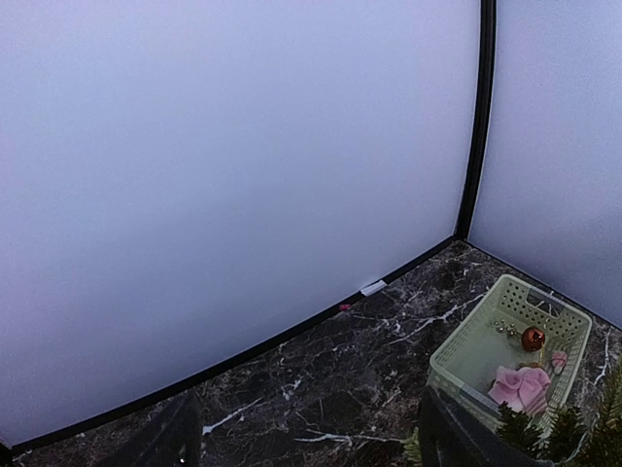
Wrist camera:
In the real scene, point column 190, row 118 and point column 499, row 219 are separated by 79.0 centimetres, point to point.
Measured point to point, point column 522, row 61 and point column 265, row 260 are 71.9 centimetres apart.
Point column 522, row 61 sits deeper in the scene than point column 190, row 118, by 21.5 centimetres.
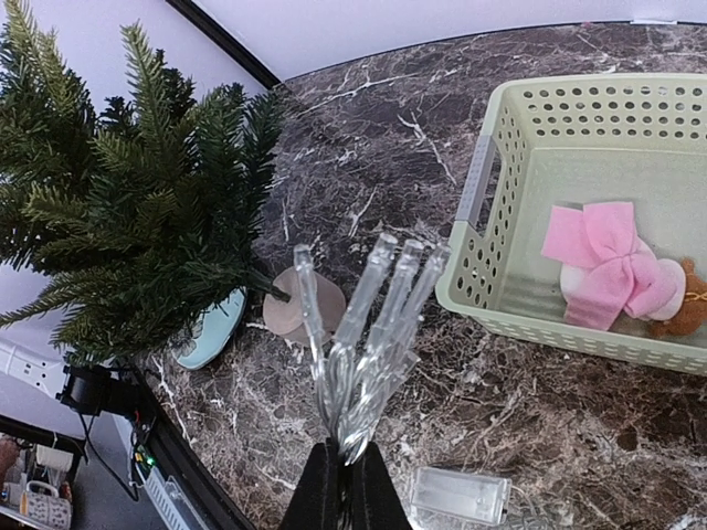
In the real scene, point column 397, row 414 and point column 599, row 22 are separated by 54.0 centimetres, point to point.
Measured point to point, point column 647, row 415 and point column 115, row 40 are 100.1 centimetres apart.
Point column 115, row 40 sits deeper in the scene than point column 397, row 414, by 30.2 centimetres.
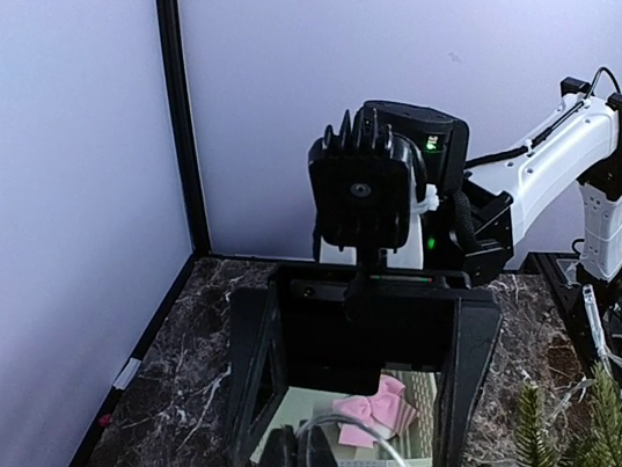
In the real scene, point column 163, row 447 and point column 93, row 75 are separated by 50.6 centimetres, point to point.
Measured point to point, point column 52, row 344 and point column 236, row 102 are 52.4 centimetres apart.
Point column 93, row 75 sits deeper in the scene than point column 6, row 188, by 12.9 centimetres.
